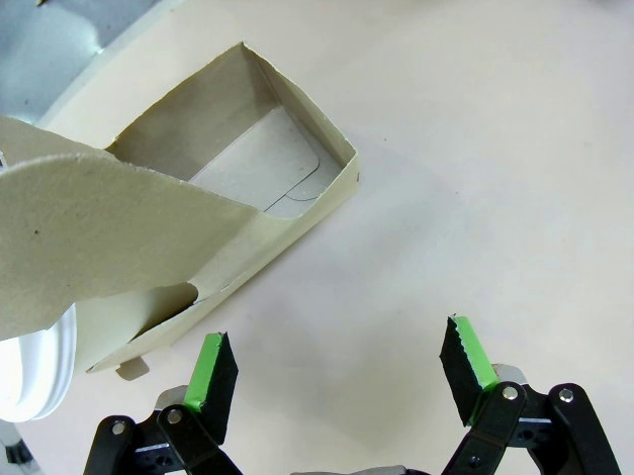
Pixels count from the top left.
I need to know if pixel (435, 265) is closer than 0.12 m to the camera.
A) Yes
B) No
B
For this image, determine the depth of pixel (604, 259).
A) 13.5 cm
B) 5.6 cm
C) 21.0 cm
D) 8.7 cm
C
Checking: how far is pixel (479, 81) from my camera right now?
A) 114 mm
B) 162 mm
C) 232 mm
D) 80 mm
C
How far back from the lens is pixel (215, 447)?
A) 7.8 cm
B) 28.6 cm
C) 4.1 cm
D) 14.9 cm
A
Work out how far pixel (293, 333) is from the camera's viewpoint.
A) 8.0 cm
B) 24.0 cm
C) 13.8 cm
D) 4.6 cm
B
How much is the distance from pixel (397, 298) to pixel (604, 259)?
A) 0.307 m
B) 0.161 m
B
